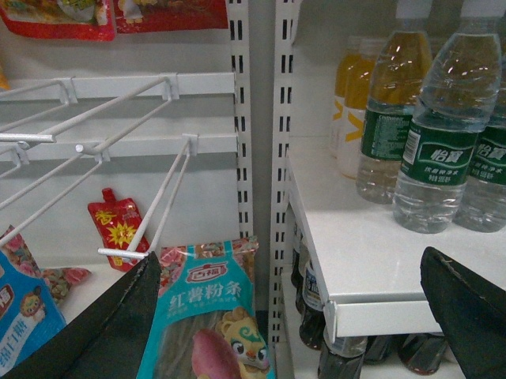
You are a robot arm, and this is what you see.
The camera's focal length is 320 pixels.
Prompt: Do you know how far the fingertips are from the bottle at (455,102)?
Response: 26.5 centimeters

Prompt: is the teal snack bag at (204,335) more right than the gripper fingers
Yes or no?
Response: no

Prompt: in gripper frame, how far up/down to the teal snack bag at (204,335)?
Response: 33.3 centimeters down

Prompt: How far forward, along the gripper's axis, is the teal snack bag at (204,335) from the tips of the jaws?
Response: 21.6 centimeters

